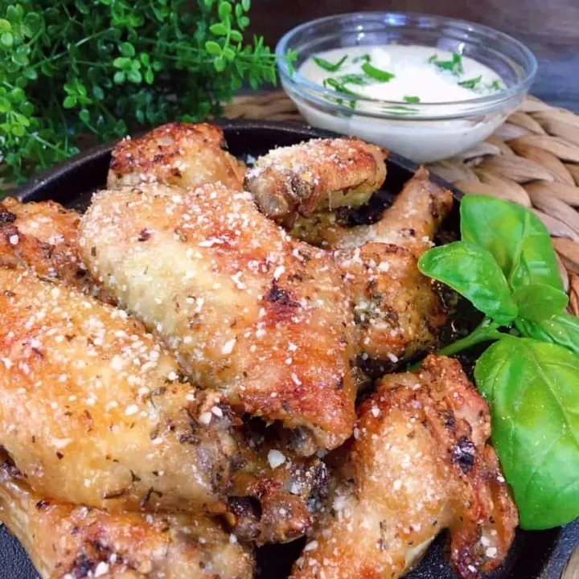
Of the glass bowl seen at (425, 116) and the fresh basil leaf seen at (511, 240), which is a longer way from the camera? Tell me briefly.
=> The glass bowl lies farther out.
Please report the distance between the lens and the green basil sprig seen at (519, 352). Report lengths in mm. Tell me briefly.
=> It's 301 mm away.
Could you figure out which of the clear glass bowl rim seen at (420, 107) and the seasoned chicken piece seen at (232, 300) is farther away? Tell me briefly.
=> the clear glass bowl rim
